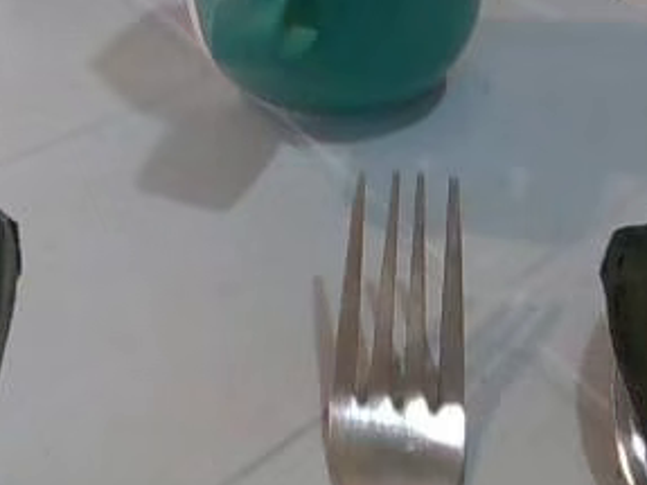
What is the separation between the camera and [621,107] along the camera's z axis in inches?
10.02

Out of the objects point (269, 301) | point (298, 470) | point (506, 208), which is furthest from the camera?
point (506, 208)

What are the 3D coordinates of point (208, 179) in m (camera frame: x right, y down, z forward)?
(-0.028, -0.015, 0.220)

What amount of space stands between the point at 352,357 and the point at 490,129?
9.1 centimetres

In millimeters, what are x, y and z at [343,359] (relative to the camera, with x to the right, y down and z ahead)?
(3, 22, 176)

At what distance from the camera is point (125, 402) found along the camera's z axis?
6.50 inches

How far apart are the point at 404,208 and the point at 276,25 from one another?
2.09 inches

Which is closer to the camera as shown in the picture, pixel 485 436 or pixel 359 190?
pixel 485 436

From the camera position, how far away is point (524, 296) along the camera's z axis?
0.19m

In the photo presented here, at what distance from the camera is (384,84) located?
0.737 ft

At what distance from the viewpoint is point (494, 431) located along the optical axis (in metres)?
0.17

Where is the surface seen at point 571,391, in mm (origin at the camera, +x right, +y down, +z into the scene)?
(44, 27, 175)

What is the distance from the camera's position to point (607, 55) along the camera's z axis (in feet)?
0.91

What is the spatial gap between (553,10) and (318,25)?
0.413 feet

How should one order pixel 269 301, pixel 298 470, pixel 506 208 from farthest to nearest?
pixel 506 208 → pixel 269 301 → pixel 298 470

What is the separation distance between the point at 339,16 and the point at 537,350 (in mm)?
82

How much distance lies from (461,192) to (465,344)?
5.0cm

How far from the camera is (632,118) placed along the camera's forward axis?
251 mm

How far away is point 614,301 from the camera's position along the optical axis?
10.5 cm

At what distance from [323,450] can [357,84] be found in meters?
0.10

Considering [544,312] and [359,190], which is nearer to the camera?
[544,312]

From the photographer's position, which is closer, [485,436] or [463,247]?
[485,436]

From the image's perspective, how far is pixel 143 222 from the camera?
0.21 m
